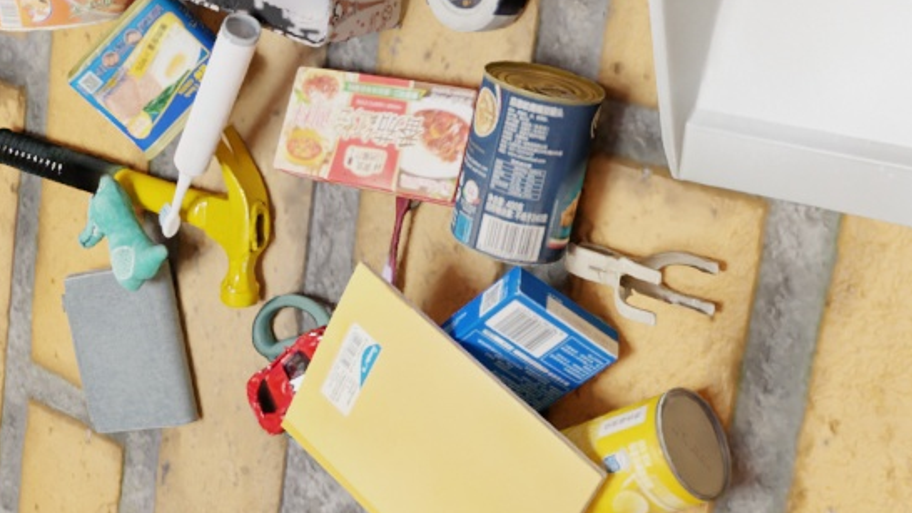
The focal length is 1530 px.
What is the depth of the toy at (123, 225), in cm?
116.7
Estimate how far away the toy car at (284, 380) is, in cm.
107.6
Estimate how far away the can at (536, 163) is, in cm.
94.2
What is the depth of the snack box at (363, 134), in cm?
102.6
